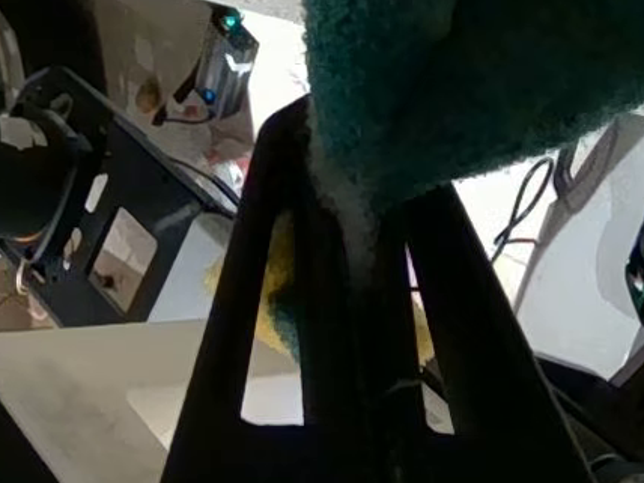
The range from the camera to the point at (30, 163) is 64.9 centimetres.
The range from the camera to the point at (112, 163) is 65.6 centimetres.
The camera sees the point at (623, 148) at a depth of 111.9 centimetres.
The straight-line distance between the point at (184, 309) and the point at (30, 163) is 15.1 centimetres.
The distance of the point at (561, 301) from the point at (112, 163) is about 73.7 centimetres.
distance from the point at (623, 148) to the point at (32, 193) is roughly 71.5 centimetres
